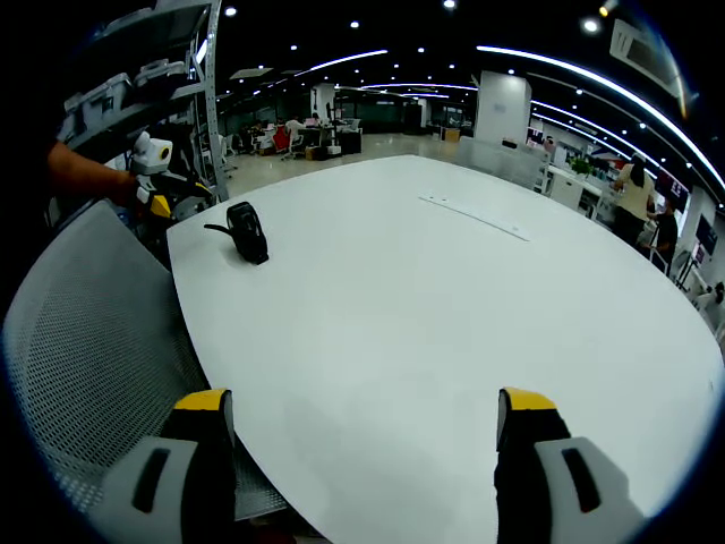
<question>How far from the camera would you say the tape measure at (249,232) is in meters?</question>
<answer>0.34</answer>
<question>How distant is the point at (468,218) from the tape measure at (249,232) in meters?</question>
<answer>0.46</answer>
<question>Is the point at (476,274) further back in the scene than the point at (286,152)?</question>
<answer>nope</answer>
<question>Camera distance of the point at (443,405) in meters?</question>
<answer>0.19</answer>
<question>What depth would a depth sensor at the camera report for the point at (483,419) in meters?</question>
<answer>0.18</answer>
<question>Estimate the true distance between the point at (483,419) and the point at (476,274). Measure in meters.</question>
<answer>0.22</answer>
